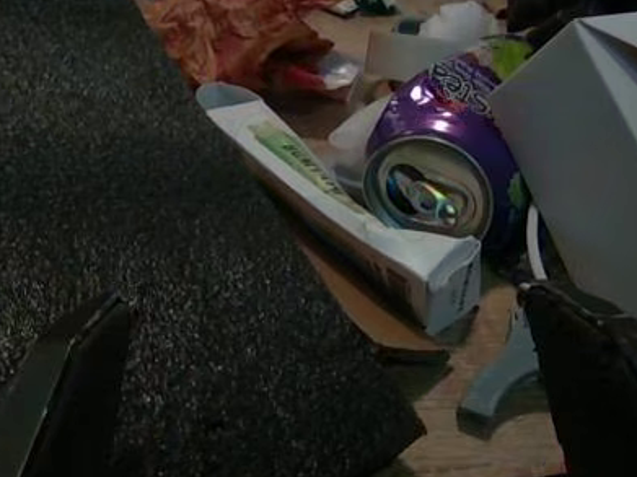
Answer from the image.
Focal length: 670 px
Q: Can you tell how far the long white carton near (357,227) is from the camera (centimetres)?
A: 22.5 centimetres
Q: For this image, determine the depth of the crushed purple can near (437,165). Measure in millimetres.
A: 244 millimetres
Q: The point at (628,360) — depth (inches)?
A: 3.3 inches
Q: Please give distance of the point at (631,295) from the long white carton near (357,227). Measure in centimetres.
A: 8.7 centimetres
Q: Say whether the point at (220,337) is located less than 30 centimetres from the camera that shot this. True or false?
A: true
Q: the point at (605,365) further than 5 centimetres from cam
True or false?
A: true
